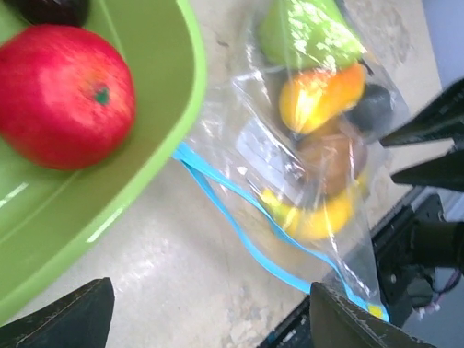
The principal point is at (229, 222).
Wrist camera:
How would the fingertips need to move, in centimetres along the camera axes x right, y down, z forward, to reach the red apple? Give x, y, z.
Answer: (-7.4, -9.1, 3.8)
hey, could you tell me where the yellow banana is compared to the gripper's fingertips? i'd like x, y, z in centimetres, with the camera's axes being x right, y down, z forward.
Answer: (8.5, -2.2, 23.7)
